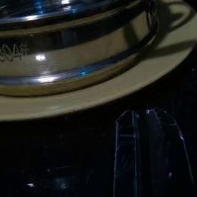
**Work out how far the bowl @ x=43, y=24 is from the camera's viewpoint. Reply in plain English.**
About 15.3 cm from the camera.

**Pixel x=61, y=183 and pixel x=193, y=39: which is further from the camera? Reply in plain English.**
That would be pixel x=193, y=39.

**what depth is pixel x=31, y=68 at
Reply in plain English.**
The camera is 17.0 cm from pixel x=31, y=68.

